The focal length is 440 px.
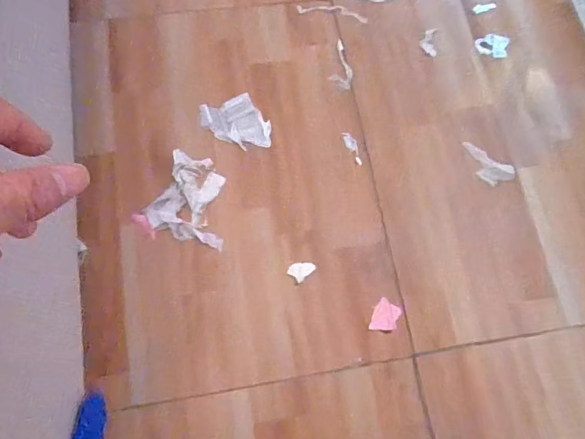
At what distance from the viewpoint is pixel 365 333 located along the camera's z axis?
60.6 cm

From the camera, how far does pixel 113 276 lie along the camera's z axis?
1.977 ft

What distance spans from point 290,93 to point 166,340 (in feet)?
1.35

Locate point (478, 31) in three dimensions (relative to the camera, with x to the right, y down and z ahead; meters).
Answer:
(0.314, -0.317, 0.750)

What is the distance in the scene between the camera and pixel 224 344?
595 millimetres

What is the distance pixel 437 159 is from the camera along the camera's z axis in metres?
0.68

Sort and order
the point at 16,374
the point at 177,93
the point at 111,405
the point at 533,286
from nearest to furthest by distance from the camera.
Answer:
the point at 16,374, the point at 111,405, the point at 533,286, the point at 177,93

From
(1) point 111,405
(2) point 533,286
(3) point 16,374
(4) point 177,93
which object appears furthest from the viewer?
(4) point 177,93

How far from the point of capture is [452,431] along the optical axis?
571 millimetres

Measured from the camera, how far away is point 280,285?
61.8 cm

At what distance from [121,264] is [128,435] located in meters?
0.22

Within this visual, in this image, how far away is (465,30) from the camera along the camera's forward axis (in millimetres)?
746

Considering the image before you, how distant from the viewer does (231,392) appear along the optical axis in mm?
581

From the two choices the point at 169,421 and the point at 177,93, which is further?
the point at 177,93

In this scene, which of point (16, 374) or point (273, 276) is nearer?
point (16, 374)

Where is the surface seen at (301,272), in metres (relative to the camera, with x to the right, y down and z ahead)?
(0.012, 0.074, 0.621)

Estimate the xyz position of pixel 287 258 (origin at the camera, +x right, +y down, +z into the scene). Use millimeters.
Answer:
(-6, 55, 628)

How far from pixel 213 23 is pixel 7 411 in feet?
2.00

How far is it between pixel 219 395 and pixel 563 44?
78.1cm

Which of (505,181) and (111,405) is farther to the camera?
(505,181)

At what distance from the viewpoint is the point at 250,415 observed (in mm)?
573

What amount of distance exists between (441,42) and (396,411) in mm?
578

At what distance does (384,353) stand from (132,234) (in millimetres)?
384
